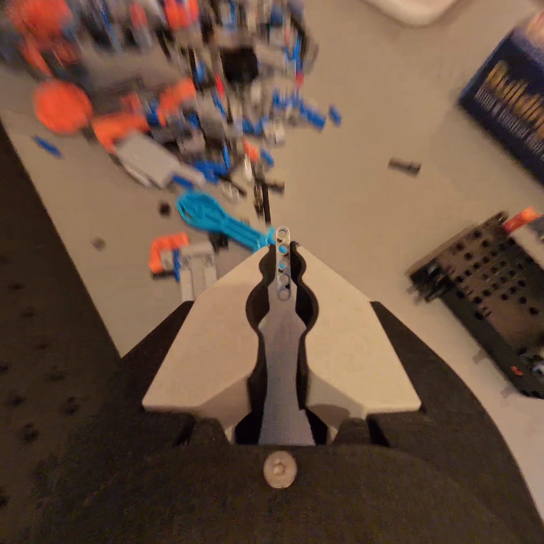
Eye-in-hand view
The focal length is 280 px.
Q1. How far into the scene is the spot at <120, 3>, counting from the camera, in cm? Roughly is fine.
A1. 27 cm.

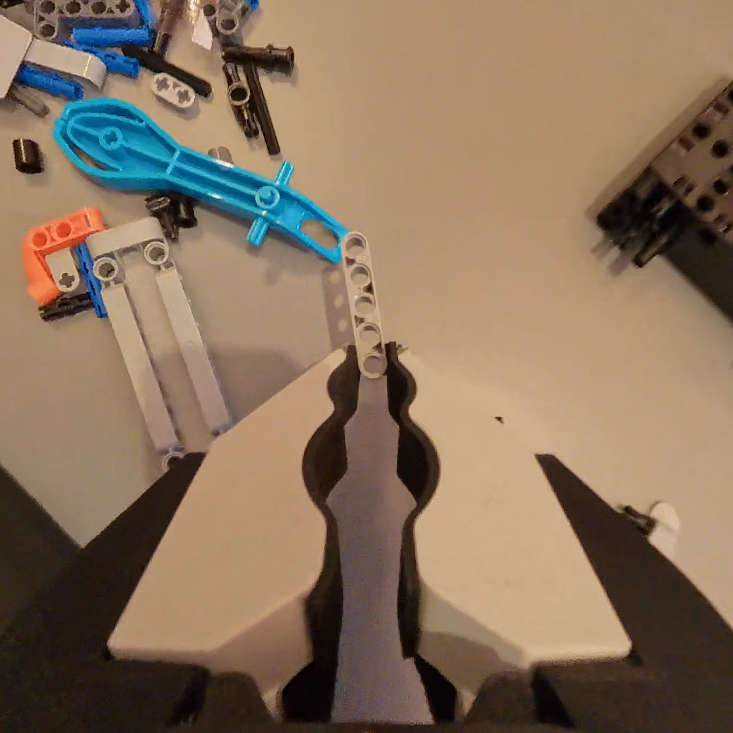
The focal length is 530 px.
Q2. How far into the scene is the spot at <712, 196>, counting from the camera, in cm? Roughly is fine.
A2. 16 cm.

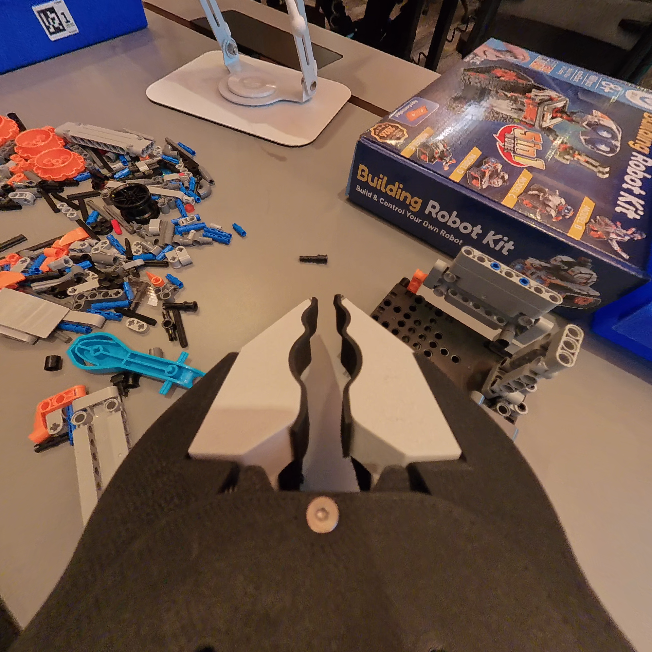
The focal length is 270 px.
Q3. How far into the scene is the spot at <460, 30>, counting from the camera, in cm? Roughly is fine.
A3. 257 cm.

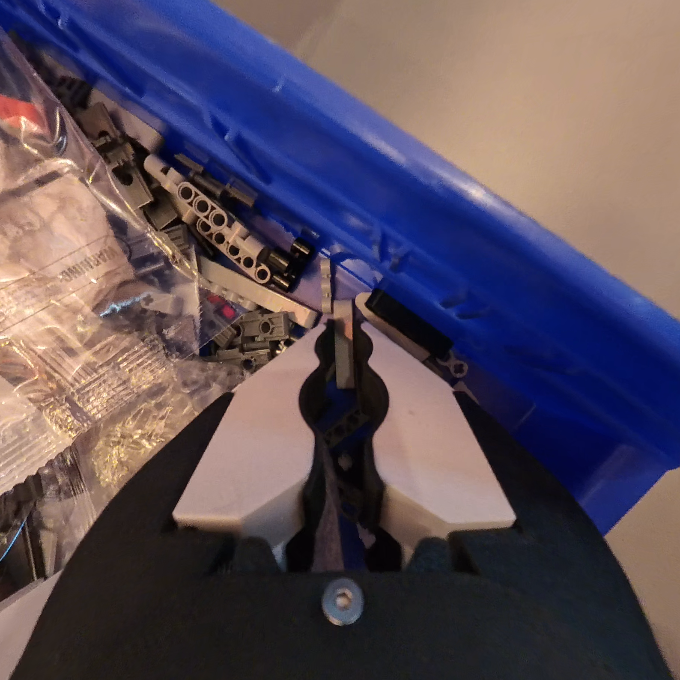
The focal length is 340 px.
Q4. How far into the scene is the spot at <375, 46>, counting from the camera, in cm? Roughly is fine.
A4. 15 cm.

